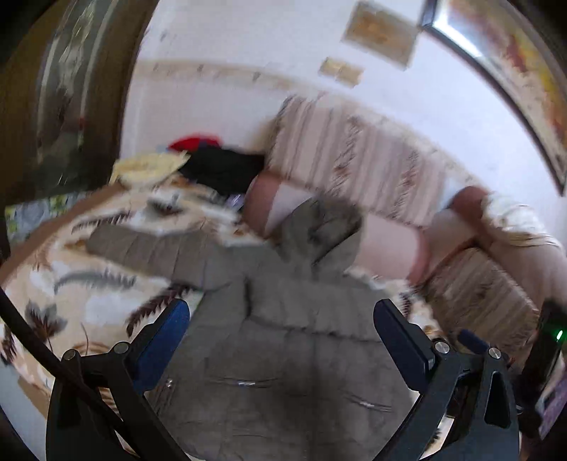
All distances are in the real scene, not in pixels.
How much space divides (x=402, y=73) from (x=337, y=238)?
0.838 metres

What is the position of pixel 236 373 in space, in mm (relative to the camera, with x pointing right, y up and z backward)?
(-80, -239, -322)

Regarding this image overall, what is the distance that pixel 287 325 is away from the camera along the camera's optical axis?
1.436 feet

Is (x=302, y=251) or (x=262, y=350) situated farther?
(x=302, y=251)

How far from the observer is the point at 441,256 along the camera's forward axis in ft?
2.574

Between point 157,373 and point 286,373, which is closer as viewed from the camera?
point 157,373

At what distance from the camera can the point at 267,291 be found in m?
0.467

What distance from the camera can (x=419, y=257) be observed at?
0.807m

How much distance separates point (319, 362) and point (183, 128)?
1.120 m

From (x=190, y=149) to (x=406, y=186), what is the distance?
0.934m

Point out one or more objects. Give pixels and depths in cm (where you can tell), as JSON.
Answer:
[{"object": "leaf-patterned blanket", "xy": [89, 284]}, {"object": "grey hooded puffer jacket", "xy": [284, 340], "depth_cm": 41.8}]

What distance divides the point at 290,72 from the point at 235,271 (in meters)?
0.850

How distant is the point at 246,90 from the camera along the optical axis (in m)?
0.816

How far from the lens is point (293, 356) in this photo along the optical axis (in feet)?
1.285

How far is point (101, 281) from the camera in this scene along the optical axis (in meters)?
0.366

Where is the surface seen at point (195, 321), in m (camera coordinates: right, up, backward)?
(-0.171, -0.167, -0.382)

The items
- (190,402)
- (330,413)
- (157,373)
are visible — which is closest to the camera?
(157,373)

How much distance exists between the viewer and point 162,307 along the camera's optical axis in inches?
15.71
